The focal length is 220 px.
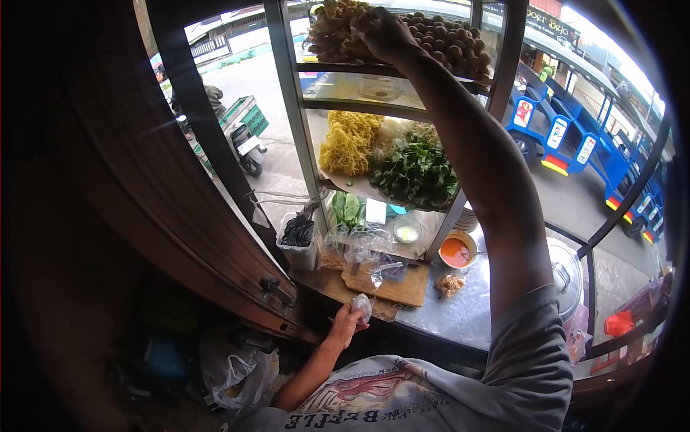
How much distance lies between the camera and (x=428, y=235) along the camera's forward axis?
749 mm

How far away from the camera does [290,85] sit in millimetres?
357

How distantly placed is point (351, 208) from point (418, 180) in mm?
320

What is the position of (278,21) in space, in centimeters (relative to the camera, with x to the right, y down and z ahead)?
(-10.5, -30.9, 25.1)

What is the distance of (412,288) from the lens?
25.69 inches

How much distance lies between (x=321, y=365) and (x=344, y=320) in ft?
0.413

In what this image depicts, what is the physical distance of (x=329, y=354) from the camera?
434mm

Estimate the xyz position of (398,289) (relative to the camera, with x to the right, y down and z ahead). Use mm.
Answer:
(174, 249, 655)

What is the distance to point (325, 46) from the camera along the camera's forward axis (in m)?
0.377

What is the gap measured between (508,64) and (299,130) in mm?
407

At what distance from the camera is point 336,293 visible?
0.683 meters

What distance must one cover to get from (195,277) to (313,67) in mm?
391

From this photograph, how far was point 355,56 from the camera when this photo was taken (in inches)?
14.16

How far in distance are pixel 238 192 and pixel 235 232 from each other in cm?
10.3

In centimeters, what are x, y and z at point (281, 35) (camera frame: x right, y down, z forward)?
(-10.2, -28.9, 27.2)

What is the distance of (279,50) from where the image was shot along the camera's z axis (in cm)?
29.6

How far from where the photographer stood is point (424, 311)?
0.622 meters

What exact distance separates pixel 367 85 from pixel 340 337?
567mm
